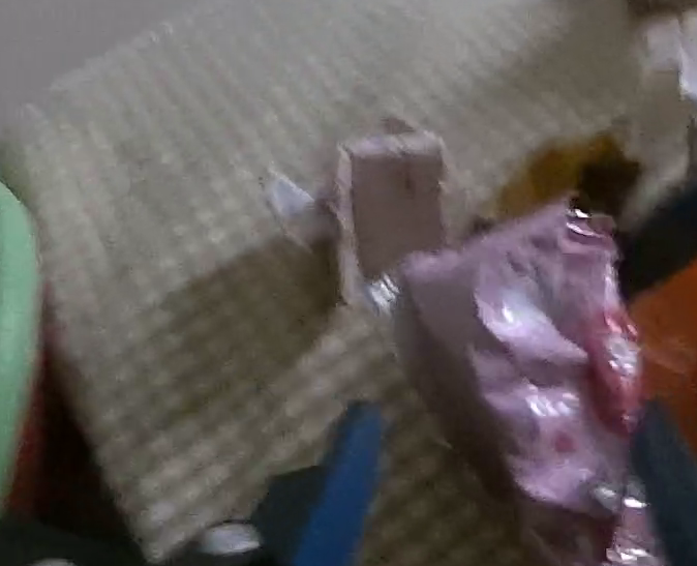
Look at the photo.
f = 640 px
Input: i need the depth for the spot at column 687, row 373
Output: 0.153 m.
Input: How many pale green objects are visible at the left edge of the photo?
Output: There is one pale green object at the left edge.
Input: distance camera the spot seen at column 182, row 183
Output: 0.272 m.
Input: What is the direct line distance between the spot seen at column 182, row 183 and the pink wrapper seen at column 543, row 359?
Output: 0.193 m.
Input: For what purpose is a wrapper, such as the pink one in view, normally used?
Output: Enclosing and protecting a product
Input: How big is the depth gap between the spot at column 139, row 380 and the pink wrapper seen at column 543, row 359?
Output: 0.100 m.
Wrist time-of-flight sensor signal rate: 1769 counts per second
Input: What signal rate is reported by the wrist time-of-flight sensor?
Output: 1769 counts per second
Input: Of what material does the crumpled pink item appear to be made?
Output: Shiny plastic or foil
